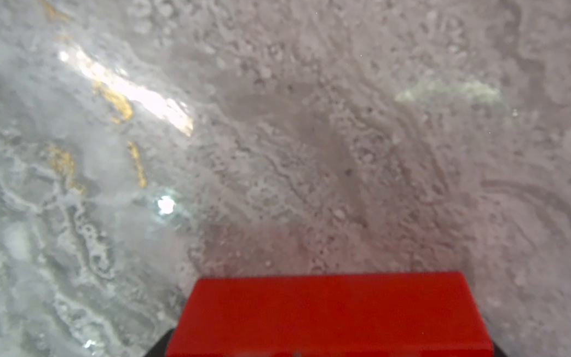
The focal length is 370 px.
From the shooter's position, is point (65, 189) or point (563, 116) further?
point (65, 189)

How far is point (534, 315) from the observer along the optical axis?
0.090 m

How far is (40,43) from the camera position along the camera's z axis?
72 millimetres

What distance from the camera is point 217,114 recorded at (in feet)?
0.245

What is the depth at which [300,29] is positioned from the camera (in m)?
0.065

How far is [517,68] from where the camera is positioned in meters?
0.063

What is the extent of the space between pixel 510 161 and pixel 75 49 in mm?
88

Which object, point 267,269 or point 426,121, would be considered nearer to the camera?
point 426,121

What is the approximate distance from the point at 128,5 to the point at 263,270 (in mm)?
60

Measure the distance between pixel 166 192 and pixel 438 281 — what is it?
6.4cm

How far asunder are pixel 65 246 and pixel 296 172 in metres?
0.059

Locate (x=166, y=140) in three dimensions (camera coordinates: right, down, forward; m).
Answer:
(-0.024, -0.008, 0.079)

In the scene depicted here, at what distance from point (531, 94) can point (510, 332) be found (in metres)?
0.059

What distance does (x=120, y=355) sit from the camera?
4.38 inches

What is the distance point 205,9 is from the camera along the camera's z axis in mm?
65

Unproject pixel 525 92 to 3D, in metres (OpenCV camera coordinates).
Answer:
(0.046, -0.015, 0.065)

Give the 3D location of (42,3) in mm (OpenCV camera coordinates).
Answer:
(-44, -30, 69)

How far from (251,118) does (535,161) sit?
59 mm

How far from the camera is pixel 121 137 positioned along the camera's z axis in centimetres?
7.9

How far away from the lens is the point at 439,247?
0.084 meters
